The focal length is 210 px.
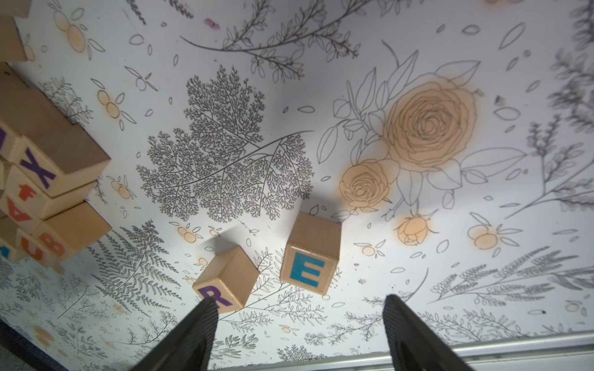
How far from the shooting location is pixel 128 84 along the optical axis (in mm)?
125

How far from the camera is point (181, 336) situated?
0.232 feet

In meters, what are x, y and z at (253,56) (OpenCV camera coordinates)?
(-0.023, -0.061, 0.103)

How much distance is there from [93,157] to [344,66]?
174 mm

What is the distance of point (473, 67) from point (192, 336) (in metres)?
0.15

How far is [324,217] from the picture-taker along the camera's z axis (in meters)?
0.13

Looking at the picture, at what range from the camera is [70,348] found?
35.1 cm

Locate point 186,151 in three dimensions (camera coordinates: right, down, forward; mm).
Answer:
(-74, -21, 135)

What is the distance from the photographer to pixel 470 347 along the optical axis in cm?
15.2

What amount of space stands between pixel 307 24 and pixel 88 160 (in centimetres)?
16.3

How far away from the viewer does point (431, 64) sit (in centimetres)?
8.9

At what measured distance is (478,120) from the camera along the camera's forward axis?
9.4 centimetres

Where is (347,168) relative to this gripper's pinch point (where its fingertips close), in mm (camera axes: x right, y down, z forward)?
(26, -60, 22)

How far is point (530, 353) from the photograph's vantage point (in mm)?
143

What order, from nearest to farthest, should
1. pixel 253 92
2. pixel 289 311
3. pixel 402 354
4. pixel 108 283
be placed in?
pixel 402 354, pixel 253 92, pixel 289 311, pixel 108 283

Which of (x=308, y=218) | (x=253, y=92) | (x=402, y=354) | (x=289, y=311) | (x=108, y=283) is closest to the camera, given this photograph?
(x=402, y=354)

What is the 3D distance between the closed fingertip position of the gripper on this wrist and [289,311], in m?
0.10

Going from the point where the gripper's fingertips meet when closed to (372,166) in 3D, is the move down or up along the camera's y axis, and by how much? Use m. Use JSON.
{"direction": "up", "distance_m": 0.061}

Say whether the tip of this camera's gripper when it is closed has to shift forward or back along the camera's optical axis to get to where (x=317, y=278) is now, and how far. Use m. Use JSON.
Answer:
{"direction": "forward", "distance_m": 0.020}

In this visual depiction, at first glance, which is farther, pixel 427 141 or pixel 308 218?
pixel 308 218

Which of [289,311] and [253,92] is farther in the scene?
[289,311]

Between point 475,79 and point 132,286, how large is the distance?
321 mm

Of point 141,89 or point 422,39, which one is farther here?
point 141,89

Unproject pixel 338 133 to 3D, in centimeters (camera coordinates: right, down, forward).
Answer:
(2.0, -2.6, 11.0)

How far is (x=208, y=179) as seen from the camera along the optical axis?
141 mm

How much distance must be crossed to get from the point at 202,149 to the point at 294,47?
7.9 centimetres

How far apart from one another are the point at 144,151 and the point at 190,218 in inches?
2.11
